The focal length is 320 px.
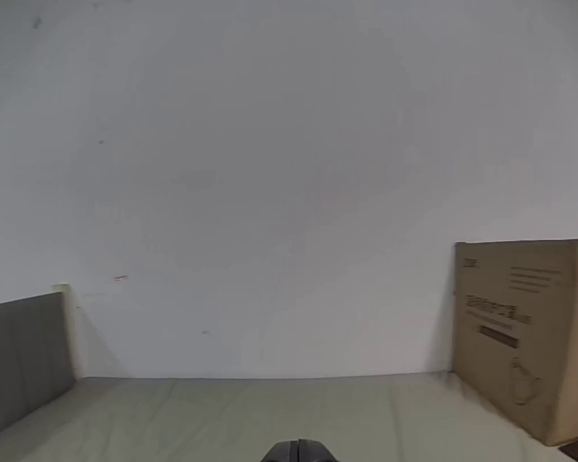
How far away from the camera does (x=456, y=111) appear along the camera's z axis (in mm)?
1150

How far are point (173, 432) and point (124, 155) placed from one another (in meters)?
0.99

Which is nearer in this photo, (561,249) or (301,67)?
(561,249)

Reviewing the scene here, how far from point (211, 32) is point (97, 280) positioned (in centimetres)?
107.9

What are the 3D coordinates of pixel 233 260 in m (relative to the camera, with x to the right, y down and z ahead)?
(-0.190, 0.097, 1.108)

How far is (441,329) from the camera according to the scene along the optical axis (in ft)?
3.57

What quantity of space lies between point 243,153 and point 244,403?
82.9cm

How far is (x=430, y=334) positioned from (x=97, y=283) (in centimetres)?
128.2

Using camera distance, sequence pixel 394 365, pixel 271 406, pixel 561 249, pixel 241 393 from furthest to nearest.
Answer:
1. pixel 394 365
2. pixel 241 393
3. pixel 271 406
4. pixel 561 249

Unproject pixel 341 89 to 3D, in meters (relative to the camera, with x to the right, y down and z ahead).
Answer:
(0.188, -0.539, 1.159)

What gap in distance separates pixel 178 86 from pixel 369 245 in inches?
36.93

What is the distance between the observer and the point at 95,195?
44.55 inches

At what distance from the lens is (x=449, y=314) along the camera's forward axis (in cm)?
109.2

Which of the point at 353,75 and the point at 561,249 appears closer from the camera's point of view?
the point at 561,249

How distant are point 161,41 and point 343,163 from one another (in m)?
0.92

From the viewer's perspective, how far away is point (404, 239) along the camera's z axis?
111.4 centimetres

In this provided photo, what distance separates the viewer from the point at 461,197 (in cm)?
112.5

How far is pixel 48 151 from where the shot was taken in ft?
3.77

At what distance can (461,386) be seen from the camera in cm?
90.2

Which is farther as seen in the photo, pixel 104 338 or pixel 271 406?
pixel 104 338

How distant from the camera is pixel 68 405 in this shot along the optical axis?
0.77m

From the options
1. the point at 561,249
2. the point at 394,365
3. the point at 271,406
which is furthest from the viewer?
the point at 394,365

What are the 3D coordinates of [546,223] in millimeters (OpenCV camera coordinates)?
(1085, -103, 1115)
